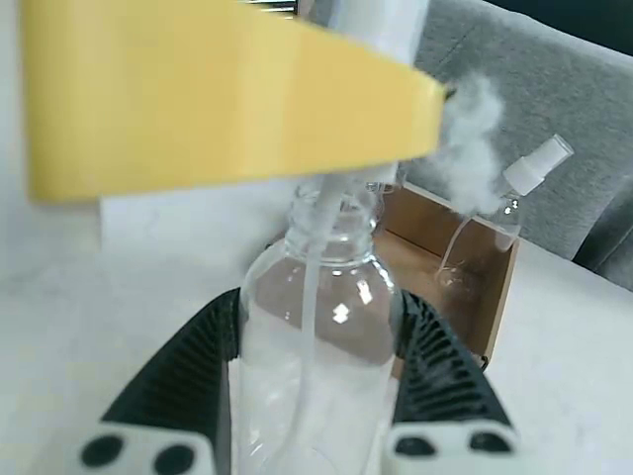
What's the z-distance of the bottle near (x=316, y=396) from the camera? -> Its depth is about 12.4 centimeters.
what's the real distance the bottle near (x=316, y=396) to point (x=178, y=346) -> ~4.3 centimeters
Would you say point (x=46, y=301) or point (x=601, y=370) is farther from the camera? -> The farther one is point (x=601, y=370).
